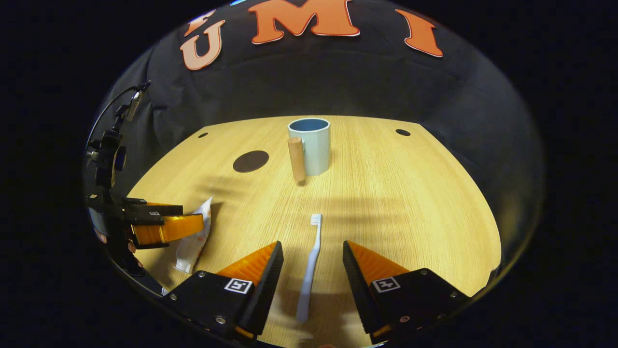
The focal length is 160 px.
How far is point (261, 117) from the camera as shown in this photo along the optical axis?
0.61m

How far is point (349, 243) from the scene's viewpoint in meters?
0.13

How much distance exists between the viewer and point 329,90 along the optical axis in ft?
1.54

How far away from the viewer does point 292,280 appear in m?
0.15

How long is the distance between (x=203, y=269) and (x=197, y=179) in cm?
25.9

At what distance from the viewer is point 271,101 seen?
537mm

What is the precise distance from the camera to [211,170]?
0.34 m

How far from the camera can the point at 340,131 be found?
0.45 meters

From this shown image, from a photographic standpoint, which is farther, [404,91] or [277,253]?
[404,91]

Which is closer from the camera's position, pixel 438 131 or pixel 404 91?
pixel 404 91

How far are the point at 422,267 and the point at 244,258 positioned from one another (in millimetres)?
213

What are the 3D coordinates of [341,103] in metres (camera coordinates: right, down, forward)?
(0.115, -0.317, 0.508)

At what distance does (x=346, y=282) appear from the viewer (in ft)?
0.46

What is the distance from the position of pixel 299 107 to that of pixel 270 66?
223 mm

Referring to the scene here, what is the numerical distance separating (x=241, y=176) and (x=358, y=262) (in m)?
0.29

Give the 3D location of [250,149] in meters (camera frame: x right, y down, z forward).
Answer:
(-0.165, -0.092, 0.401)

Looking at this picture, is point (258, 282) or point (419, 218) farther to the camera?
point (419, 218)
